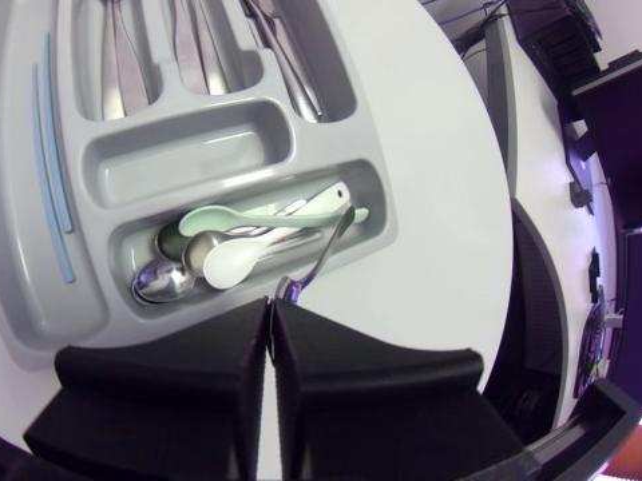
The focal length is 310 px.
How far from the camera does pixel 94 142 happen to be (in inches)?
4.91

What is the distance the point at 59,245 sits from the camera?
0.469 ft

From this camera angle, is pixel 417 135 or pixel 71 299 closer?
pixel 71 299

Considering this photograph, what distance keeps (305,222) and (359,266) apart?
0.208 ft

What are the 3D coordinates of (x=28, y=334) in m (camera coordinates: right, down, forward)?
(-0.176, 0.064, 0.116)

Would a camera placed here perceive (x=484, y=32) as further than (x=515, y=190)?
Yes

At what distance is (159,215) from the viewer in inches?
5.99

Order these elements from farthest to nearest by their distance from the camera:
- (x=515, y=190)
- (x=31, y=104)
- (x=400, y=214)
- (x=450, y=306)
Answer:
(x=515, y=190) → (x=450, y=306) → (x=400, y=214) → (x=31, y=104)

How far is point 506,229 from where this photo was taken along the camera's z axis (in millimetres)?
371

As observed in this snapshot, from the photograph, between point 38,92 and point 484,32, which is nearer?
point 38,92

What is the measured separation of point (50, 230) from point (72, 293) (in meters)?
0.046

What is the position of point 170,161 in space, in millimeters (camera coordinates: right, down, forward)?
(-96, -51, 173)

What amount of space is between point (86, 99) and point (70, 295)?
0.139m

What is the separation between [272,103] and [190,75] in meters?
0.076

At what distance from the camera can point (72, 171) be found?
119 millimetres

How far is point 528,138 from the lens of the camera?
458 mm

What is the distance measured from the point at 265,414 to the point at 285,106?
22.2 cm

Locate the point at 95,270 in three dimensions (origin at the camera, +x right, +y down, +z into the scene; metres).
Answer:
(-0.119, 0.018, 0.129)

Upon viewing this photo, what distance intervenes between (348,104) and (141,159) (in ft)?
0.497

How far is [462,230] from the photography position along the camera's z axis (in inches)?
12.51

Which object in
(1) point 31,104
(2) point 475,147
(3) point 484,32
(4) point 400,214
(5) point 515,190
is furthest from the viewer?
(3) point 484,32

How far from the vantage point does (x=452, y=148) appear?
0.321 m

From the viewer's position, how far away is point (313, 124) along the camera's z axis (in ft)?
0.619
